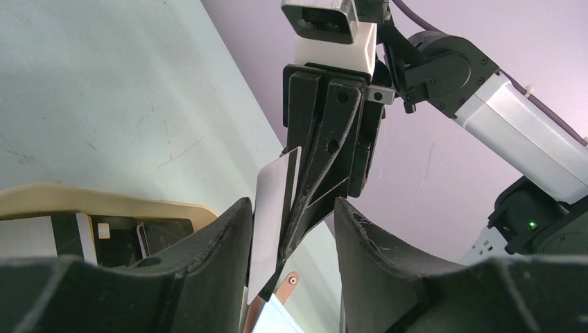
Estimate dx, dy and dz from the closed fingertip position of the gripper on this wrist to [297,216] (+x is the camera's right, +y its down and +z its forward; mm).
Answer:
(3, 15, 49)

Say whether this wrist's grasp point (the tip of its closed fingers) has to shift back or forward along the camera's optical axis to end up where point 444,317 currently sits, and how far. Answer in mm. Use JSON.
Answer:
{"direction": "back", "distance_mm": 106}

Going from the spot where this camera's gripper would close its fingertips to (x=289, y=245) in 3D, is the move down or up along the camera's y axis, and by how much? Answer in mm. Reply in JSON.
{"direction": "down", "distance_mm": 34}

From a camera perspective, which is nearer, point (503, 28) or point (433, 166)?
point (503, 28)

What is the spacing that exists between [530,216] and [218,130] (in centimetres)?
40.9

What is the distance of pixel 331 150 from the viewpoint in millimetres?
202

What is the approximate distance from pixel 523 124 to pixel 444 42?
10.4cm

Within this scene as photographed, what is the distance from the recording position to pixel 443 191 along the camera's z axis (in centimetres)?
72.2

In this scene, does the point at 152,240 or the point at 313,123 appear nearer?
the point at 313,123

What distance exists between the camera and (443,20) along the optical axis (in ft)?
1.985

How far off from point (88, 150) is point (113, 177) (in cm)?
2.8

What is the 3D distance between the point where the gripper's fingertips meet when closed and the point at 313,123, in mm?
73

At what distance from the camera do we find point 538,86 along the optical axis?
1.990 feet

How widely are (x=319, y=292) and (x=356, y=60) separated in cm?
43.2

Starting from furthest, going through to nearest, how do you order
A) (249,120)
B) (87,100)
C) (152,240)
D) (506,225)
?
(249,120) > (506,225) > (87,100) > (152,240)

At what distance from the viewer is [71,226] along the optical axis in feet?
0.593

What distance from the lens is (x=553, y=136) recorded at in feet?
0.878

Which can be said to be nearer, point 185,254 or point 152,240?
point 185,254

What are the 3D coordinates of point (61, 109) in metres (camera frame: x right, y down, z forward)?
(-0.183, -0.046, 0.231)

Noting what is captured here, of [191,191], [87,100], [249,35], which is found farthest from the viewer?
[249,35]

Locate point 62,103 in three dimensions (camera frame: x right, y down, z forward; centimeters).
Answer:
(-18.5, -5.1, 23.4)

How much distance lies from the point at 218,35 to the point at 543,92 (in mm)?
683

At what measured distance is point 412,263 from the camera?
0.067 m

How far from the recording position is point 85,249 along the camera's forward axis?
18.1 centimetres

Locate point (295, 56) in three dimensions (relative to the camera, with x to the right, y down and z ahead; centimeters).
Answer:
(0.0, -8.1, 21.7)

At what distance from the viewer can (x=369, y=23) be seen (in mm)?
189

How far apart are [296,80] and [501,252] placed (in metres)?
0.349
